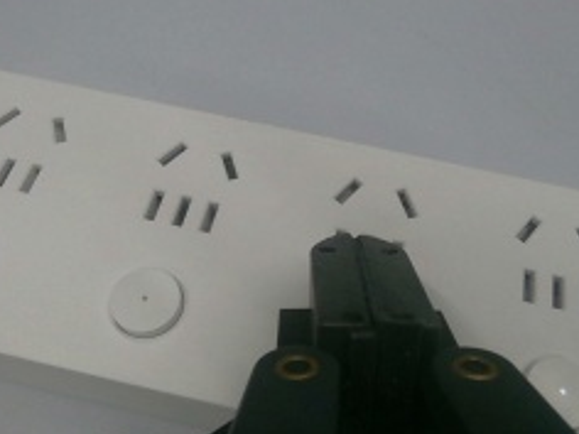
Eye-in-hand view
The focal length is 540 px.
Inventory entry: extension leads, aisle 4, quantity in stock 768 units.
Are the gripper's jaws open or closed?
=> The gripper's jaws look closed, with the two fingertips pressed together.
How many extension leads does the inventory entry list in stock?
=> The entry lists 768 units in stock.
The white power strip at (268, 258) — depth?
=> 0.114 metres
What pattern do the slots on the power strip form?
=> The slots are arranged in repeated groups, with slanted slots above and a row of upright slots below.
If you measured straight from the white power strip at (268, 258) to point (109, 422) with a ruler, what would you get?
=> 0.057 metres
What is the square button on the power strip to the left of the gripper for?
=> The button to the left of the gripper is round rather than square, and its purpose isn't clear from the photo.
